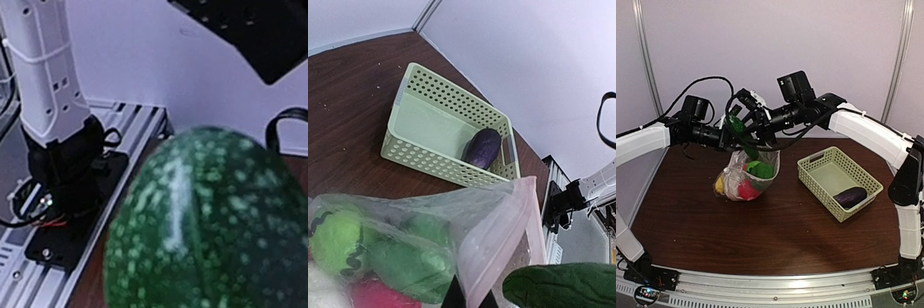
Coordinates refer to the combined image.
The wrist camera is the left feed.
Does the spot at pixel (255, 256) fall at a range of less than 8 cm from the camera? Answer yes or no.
yes
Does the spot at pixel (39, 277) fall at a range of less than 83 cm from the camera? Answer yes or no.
yes
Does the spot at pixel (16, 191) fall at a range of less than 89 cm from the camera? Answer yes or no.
yes
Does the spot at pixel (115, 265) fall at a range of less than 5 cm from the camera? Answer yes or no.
no
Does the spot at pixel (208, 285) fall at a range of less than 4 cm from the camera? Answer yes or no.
no
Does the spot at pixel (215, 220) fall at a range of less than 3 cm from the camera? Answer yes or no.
no
